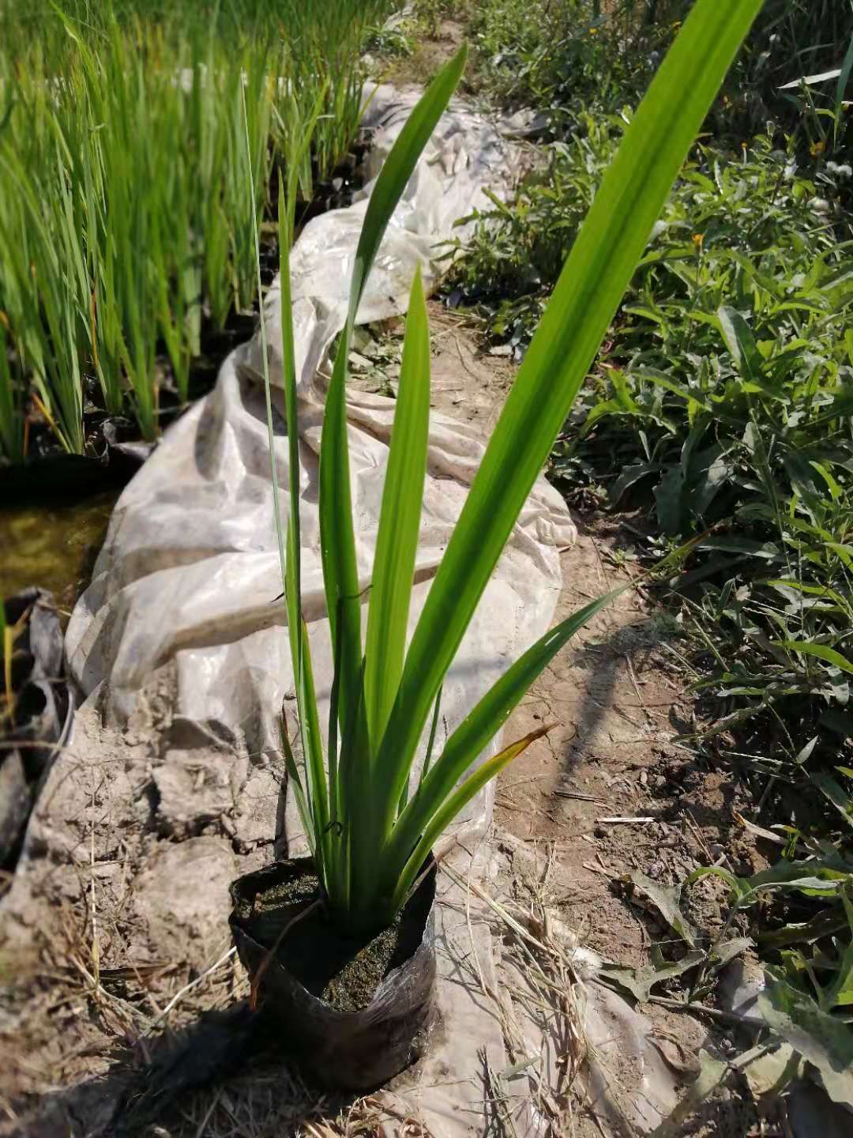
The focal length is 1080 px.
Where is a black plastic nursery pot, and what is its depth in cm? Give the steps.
Position in the image: (336, 977)
Opposite edges: (243, 876), (414, 1060)
Size in the image = √((414 − 243)² + (1060 − 876)²) = 251 px
Real size ≈ 15.0 cm
Depth = focal length × real size ÷ size in the image = 1080 × 15.0 ÷ 251 = 64.5 cm
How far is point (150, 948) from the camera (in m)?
0.741
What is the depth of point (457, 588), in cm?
47.5
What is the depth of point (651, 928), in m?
0.778
